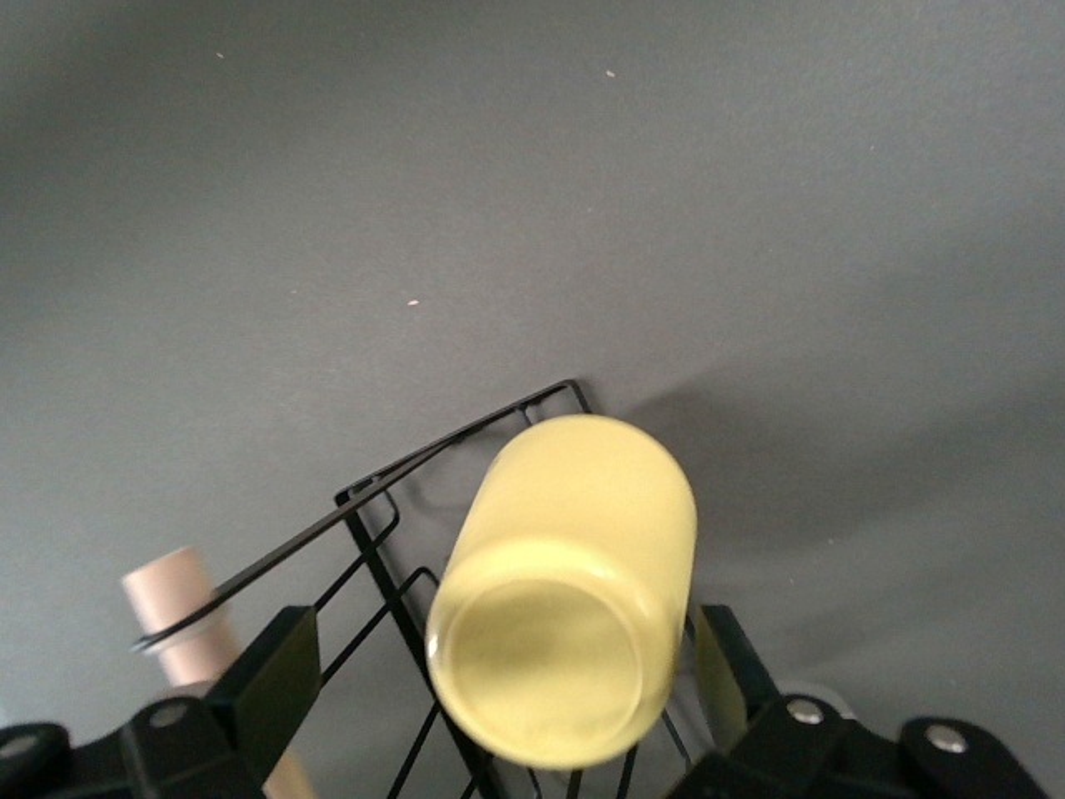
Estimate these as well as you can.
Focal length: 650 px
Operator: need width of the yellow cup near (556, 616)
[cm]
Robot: 5.7 centimetres
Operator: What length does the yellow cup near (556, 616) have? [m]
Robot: 0.095 metres
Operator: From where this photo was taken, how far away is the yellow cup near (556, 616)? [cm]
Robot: 14.2 centimetres
